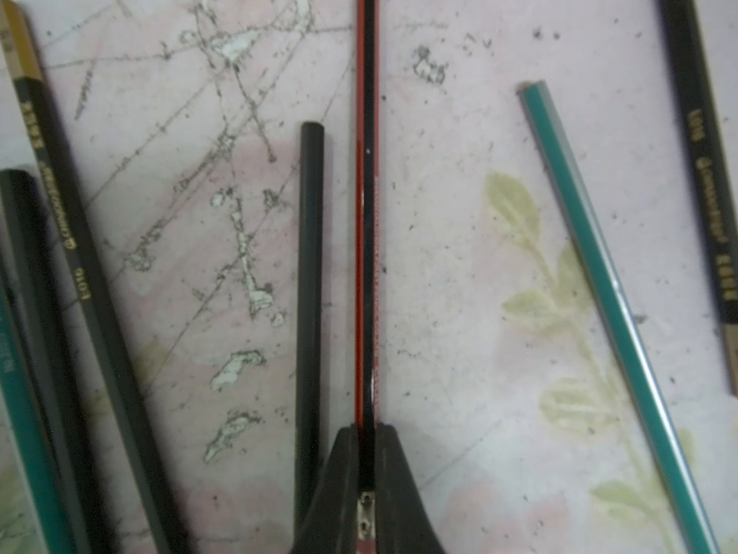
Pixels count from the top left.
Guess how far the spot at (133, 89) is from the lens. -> ~98 millimetres
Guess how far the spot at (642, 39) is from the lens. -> ~105 millimetres
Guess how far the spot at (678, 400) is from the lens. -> ~105 millimetres
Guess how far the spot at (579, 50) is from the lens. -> ~104 millimetres
